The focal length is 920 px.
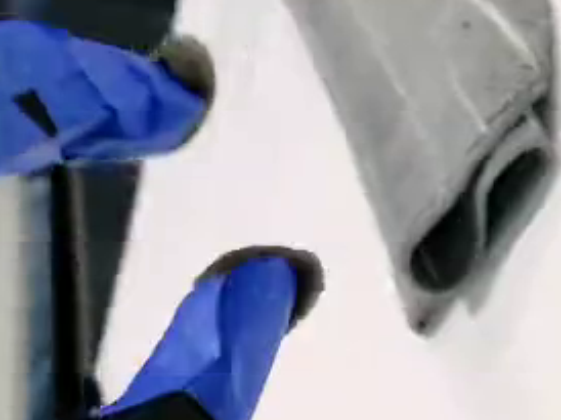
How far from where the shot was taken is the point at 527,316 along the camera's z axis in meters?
0.273

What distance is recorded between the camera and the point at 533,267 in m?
0.272

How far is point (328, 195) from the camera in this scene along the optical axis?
0.431m

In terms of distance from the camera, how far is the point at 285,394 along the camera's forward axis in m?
0.459

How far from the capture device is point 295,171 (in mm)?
476

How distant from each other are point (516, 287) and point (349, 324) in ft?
0.423

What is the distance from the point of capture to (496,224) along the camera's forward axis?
11.52 inches

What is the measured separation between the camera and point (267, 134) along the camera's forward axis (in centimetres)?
52.8

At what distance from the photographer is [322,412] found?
16.31 inches

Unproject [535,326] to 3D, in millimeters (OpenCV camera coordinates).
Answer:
(75, 34, 269)

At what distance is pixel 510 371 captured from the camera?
279 mm

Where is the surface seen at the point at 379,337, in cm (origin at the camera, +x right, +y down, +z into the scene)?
(4.0, 5.1, 36.9)

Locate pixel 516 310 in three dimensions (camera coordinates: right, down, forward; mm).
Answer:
(72, 31, 278)
